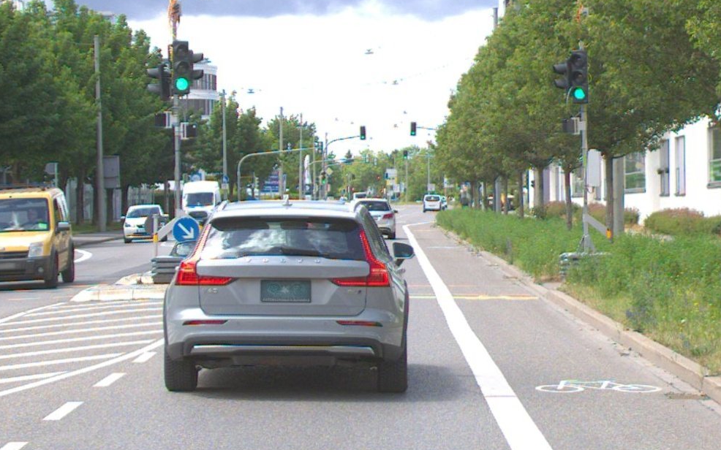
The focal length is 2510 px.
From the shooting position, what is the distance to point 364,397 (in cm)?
1877

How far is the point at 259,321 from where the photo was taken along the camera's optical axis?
1791cm

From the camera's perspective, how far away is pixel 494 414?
680 inches

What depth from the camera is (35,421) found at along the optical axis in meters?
16.7

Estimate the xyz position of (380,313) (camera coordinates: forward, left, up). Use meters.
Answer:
(17.98, -0.14, -0.63)

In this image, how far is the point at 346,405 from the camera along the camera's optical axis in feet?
59.5

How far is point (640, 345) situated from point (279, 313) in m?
8.17

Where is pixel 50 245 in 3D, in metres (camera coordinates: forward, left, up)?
(44.64, 5.51, -0.36)

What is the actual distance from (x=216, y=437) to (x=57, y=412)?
6.77ft

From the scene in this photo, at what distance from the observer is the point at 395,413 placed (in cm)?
1748

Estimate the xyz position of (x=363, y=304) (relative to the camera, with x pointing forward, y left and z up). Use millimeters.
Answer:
(17961, -20, -568)

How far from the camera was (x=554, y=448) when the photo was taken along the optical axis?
596 inches

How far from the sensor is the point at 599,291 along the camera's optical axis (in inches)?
1386

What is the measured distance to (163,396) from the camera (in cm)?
1872
